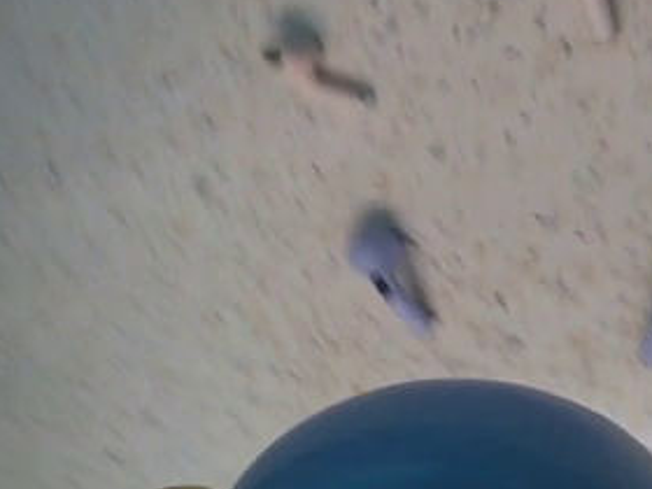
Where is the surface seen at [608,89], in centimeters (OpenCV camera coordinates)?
(6.6, -3.6, 20.7)

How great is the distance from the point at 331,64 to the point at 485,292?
74mm

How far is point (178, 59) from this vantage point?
0.277m

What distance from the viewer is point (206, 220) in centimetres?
28.7

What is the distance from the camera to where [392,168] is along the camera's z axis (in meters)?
0.245

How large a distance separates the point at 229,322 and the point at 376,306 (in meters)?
0.055

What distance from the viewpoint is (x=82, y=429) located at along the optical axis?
0.347 metres

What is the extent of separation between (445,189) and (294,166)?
48 millimetres

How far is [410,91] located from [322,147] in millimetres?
33

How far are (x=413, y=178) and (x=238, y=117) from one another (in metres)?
0.059

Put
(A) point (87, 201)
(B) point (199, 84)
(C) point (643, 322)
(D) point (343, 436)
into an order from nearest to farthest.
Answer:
(D) point (343, 436) → (C) point (643, 322) → (B) point (199, 84) → (A) point (87, 201)

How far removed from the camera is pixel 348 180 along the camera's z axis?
254 mm

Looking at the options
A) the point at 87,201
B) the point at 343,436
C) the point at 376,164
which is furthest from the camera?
the point at 87,201

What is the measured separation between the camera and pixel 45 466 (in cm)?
36.5

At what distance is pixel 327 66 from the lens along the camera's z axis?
9.75 inches

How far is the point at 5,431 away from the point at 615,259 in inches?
10.12

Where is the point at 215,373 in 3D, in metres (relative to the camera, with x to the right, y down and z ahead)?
(-0.035, 0.041, 0.302)

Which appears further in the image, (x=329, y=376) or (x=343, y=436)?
(x=329, y=376)

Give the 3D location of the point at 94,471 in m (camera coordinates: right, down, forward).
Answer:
(-0.083, 0.082, 0.349)

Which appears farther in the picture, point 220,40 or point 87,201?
point 87,201

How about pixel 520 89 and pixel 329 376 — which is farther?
pixel 329 376

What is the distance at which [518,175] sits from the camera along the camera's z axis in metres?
0.225

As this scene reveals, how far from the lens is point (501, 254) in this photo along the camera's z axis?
234 mm
